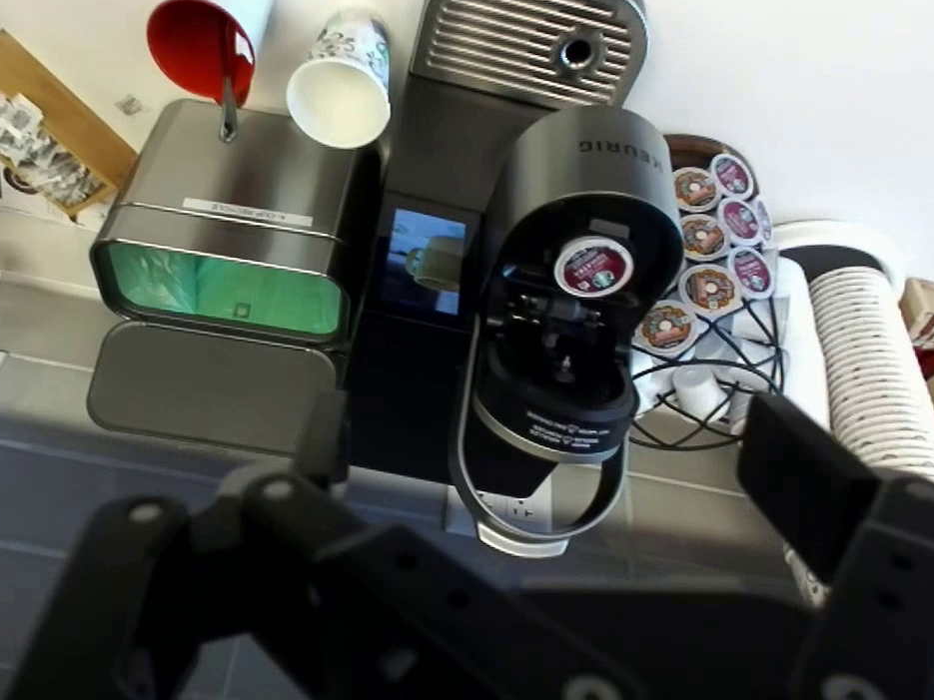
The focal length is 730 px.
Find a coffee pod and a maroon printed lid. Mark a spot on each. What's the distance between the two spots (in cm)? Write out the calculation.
Coffee pod: pixel (730, 172), depth ≈ 70.4 cm
Maroon printed lid: pixel (739, 219), depth ≈ 66.9 cm
Difference in the image plane ≈ 5.1 cm
Depth difference = 70.4 − 66.9 = 3.5 cm
Straight-line distance = √(difference in the image plane² + depth difference²) = √(5.1² + 3.5²) = 6.2 cm
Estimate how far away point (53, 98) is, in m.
0.749
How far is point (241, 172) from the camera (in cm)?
70.4
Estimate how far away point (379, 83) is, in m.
0.596
